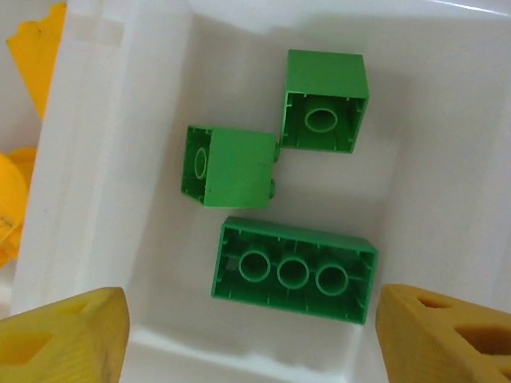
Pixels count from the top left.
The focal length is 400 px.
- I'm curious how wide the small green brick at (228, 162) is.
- 0.038 meters
